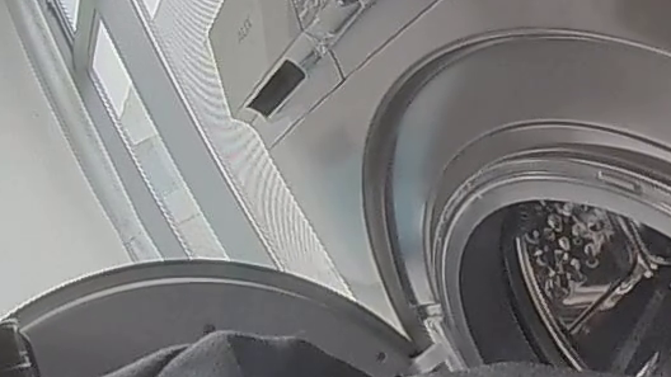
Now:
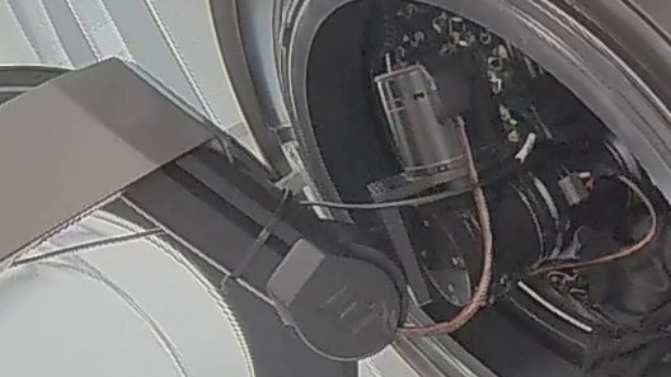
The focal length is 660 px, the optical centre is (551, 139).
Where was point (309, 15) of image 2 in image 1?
[470, 213]
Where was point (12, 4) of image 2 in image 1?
[84, 169]
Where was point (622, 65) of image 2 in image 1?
out of view
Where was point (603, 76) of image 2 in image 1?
out of view
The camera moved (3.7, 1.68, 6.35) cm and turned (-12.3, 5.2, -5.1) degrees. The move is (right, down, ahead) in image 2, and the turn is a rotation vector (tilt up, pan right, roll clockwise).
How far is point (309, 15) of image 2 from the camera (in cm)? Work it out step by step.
In image 1: (470, 213)
Lens distortion: too large to triangulate
Depth: about 31.5 cm
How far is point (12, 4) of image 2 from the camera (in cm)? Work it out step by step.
In image 1: (84, 169)
Lens distortion: too large to triangulate
Depth: about 297.8 cm
